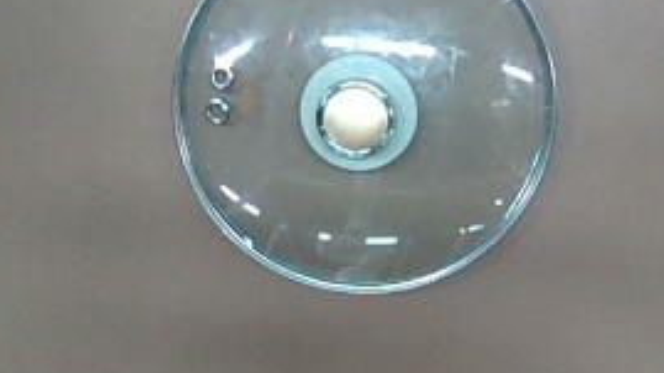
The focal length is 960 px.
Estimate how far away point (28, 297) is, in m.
0.63
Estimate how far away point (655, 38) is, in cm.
59.2
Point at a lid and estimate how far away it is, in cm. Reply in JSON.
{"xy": [364, 75], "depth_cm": 56.6}
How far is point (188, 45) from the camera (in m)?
0.60
